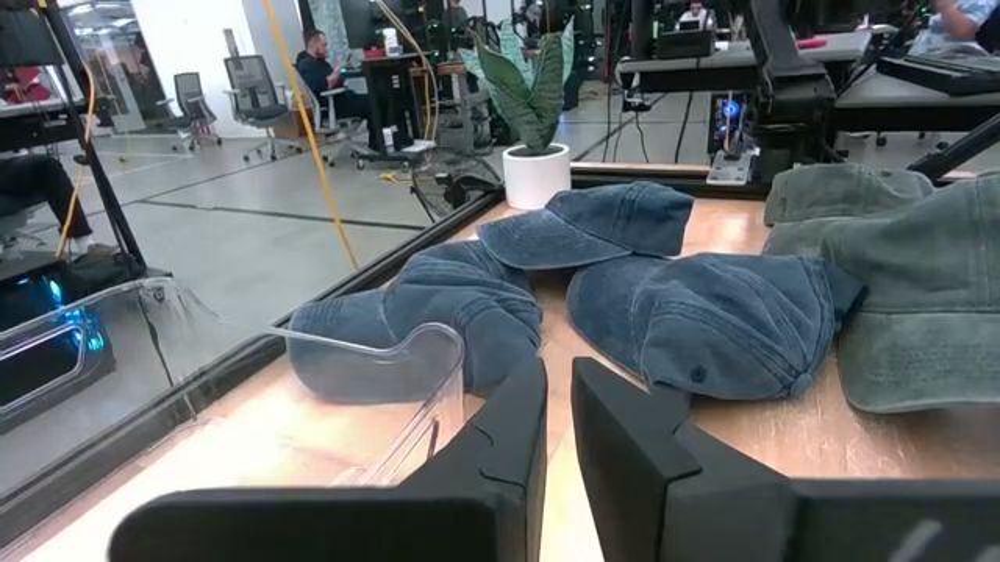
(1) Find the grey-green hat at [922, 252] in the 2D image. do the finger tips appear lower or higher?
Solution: Lower.
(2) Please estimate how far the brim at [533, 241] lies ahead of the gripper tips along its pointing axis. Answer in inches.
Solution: 14.0
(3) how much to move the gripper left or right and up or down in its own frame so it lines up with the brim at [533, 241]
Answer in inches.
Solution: right 0.6, then down 2.5
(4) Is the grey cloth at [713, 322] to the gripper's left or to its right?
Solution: right
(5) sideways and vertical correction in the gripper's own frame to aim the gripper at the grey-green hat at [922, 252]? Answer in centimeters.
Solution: right 26.1, then down 3.5
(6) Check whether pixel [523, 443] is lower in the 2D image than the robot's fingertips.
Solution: Yep.
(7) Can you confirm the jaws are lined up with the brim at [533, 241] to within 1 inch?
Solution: Nope.
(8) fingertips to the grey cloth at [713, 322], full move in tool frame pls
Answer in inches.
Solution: right 4.6, then down 2.7, then forward 7.2
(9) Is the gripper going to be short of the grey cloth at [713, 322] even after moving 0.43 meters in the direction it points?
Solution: Nope.
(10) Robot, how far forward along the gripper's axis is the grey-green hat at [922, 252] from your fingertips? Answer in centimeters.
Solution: 21.8
